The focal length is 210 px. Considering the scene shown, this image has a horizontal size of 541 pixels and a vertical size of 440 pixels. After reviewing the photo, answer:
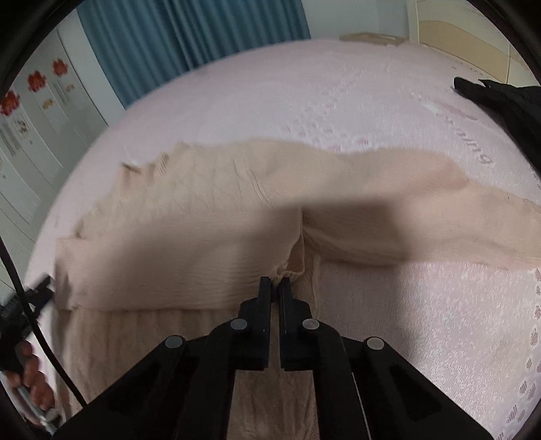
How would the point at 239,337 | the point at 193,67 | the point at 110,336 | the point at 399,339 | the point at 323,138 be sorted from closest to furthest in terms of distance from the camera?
the point at 239,337, the point at 399,339, the point at 110,336, the point at 323,138, the point at 193,67

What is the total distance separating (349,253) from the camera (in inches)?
5.23

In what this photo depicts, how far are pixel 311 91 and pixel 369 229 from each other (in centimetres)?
29.3

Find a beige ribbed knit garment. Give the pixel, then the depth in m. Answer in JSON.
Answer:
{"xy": [189, 216], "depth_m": 0.172}

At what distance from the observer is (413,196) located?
0.453 ft

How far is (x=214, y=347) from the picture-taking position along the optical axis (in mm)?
63

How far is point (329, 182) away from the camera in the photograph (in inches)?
6.32

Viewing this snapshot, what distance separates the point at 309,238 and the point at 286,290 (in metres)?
0.047

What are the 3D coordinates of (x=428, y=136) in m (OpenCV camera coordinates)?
(0.190, -0.116, 0.189)

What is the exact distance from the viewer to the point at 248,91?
1.195ft

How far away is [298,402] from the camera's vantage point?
0.291 feet

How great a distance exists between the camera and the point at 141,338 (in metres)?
0.121

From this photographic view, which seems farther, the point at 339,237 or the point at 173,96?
the point at 173,96

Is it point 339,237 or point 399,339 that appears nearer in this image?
point 399,339

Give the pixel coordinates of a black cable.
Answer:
[40,332]

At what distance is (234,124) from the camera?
0.925 feet

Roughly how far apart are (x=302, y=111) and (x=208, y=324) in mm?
282

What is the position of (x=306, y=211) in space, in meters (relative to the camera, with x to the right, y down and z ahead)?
(0.022, -0.013, 0.149)

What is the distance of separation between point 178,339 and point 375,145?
0.235 meters
